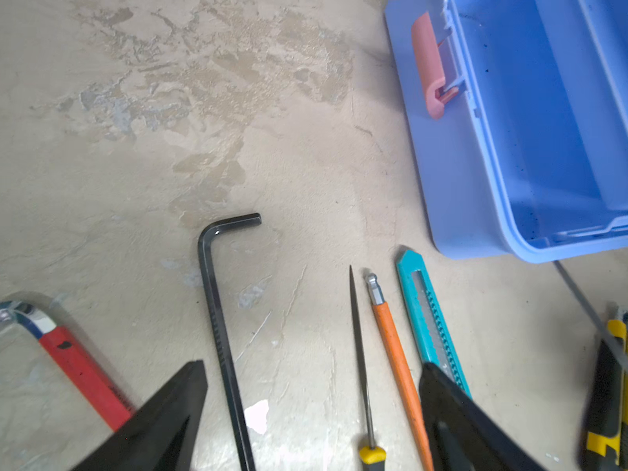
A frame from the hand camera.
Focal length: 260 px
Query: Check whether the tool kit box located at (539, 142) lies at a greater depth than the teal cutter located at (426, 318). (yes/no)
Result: Yes.
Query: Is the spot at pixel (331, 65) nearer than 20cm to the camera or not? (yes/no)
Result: No.
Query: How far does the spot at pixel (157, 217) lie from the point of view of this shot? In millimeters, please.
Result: 174mm.
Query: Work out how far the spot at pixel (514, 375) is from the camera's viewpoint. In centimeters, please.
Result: 23.4cm.
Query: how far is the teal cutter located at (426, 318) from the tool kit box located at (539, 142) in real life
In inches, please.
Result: 8.1in.
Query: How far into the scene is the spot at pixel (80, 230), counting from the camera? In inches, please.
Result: 6.3in.
